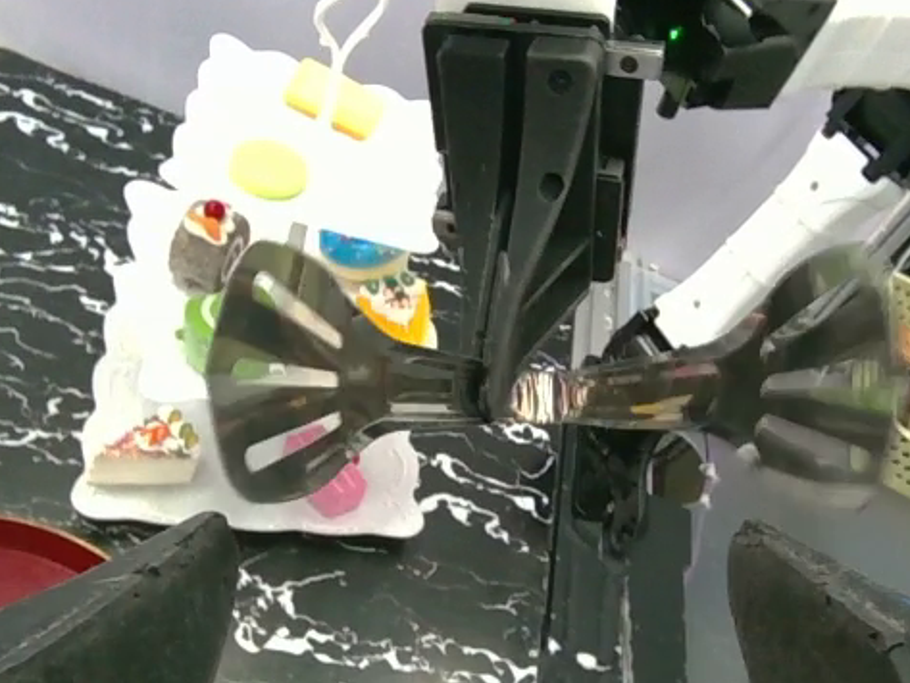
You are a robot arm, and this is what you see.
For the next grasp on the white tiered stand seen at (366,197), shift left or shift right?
Left.
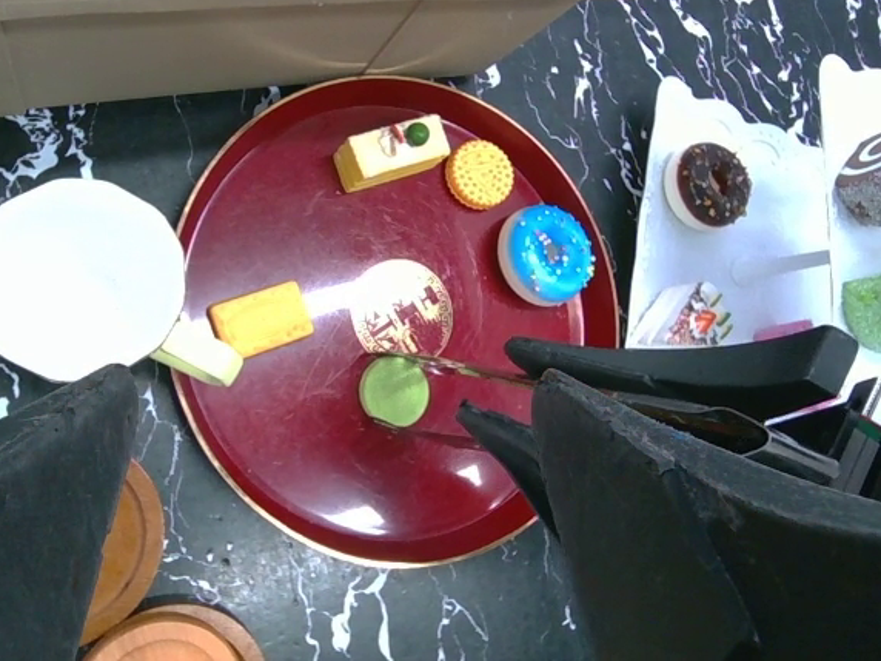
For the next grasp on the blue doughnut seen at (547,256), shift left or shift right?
Right.
